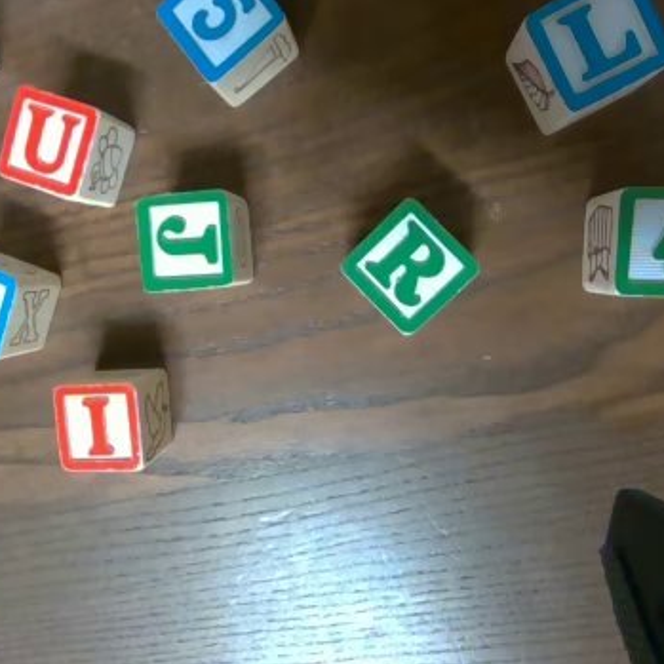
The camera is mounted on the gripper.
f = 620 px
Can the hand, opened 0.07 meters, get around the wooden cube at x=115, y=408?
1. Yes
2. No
1. Yes
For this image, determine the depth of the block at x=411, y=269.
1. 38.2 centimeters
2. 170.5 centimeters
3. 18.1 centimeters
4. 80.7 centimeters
3. 18.1 centimeters
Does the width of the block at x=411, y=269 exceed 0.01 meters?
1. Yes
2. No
1. Yes
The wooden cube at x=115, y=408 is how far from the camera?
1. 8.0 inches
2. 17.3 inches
1. 8.0 inches
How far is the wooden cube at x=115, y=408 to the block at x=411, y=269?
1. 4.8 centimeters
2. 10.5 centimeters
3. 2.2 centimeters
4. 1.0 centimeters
2. 10.5 centimeters
